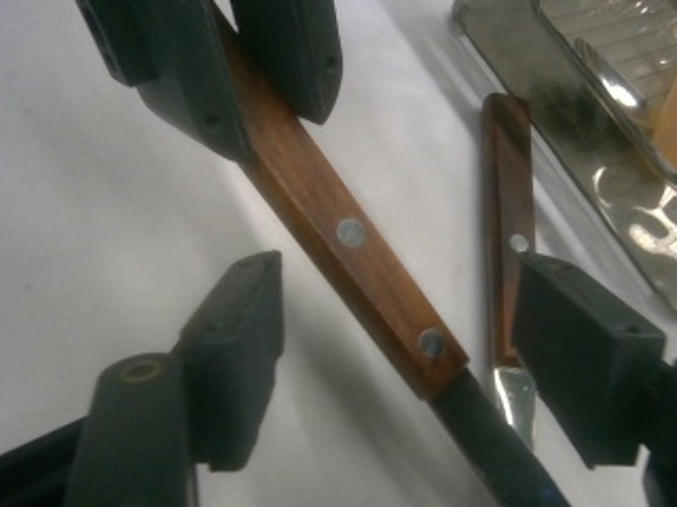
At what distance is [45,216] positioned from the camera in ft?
0.416

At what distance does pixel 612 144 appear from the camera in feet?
0.461

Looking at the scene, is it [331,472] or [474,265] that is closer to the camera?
[331,472]

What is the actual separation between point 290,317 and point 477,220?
0.069 metres

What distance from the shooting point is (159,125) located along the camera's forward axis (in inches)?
5.68

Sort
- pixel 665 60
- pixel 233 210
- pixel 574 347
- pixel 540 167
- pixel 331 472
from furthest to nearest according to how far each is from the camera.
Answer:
pixel 665 60 > pixel 540 167 > pixel 233 210 > pixel 331 472 > pixel 574 347

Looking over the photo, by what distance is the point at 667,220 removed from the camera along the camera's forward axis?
133mm

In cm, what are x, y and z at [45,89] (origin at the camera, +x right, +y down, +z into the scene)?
(-8.9, -5.0, 14.3)

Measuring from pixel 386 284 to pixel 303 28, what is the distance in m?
0.050

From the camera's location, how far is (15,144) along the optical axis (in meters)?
0.134

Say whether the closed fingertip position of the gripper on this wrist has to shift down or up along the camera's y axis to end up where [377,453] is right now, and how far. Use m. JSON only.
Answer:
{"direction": "down", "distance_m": 0.044}

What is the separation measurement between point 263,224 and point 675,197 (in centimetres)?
12.0

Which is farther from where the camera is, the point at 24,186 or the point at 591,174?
the point at 591,174

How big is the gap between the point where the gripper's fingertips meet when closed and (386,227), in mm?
34

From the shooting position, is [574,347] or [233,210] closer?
[574,347]

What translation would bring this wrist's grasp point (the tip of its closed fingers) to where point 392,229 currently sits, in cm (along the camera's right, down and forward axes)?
(0.3, -1.4, 3.1)

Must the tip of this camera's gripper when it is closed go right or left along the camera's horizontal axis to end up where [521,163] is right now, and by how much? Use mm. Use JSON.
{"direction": "right", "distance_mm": 48}

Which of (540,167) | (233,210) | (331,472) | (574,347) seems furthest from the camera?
(540,167)

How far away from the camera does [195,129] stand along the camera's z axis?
79 mm

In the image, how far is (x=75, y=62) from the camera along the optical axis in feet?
0.490

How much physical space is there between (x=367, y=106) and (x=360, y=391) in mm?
97

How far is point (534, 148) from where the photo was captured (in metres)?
0.166

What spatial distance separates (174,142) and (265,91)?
0.059 metres

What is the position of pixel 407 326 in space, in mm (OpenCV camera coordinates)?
(14, 15, 95)

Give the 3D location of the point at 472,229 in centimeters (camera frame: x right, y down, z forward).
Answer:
(4.4, -0.8, 14.7)

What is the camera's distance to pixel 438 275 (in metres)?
0.138

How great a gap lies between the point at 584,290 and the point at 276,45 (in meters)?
0.071
